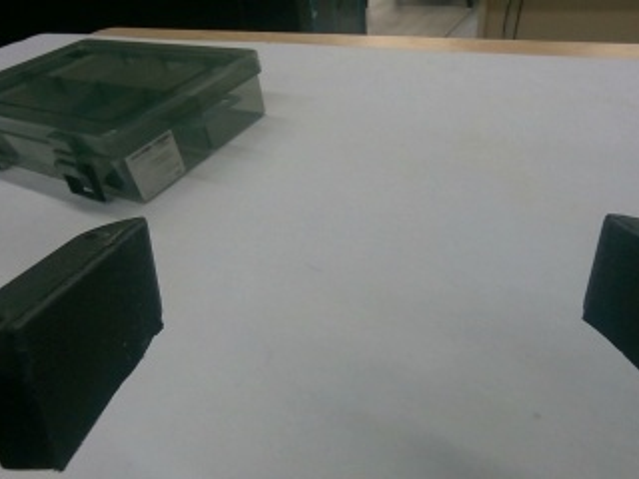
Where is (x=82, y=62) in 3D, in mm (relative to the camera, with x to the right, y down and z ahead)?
(-191, -143, 358)

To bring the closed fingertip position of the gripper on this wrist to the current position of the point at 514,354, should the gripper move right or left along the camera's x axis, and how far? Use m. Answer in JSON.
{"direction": "right", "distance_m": 0.053}

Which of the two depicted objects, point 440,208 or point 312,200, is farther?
point 312,200

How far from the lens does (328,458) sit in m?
0.13

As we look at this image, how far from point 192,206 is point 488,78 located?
241mm

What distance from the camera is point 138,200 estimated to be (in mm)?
261

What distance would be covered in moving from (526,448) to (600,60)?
0.32 metres

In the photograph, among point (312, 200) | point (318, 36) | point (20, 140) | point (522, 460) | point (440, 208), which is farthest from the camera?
point (318, 36)

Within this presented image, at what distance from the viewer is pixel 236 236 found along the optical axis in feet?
0.73

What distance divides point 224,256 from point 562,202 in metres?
0.17

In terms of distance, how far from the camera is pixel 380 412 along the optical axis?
0.462 ft

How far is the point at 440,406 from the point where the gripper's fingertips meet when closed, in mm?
60

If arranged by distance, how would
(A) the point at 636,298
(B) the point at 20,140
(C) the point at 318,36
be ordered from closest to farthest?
(A) the point at 636,298 < (B) the point at 20,140 < (C) the point at 318,36

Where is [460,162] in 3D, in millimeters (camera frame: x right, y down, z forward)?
(81, -44, 246)

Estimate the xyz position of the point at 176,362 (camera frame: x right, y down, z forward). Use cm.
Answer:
(-5.5, 4.7, 17.0)

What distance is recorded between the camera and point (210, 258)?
214 mm

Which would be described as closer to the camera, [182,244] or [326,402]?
[326,402]

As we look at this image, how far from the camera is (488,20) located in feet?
4.62

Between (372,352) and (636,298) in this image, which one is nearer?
(636,298)

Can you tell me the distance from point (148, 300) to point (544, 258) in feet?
0.52

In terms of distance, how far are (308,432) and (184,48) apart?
0.30 m

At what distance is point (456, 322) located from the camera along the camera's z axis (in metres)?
0.16

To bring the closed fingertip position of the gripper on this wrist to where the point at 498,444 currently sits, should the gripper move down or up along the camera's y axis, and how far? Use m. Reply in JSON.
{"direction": "down", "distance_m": 0.055}

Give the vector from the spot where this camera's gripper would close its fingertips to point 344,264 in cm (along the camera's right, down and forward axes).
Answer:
(-0.3, 0.5, 8.4)

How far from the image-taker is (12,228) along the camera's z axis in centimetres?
26.1

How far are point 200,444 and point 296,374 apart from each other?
0.04 meters

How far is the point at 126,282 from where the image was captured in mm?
81
